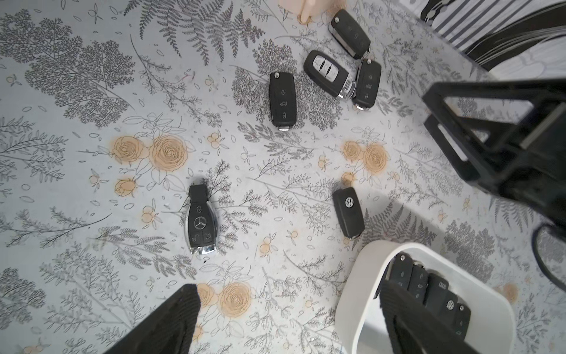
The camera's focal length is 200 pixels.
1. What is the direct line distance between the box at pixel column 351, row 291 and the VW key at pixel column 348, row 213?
3.6 inches
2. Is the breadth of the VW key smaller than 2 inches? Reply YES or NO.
YES
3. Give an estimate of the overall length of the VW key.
2.6 inches
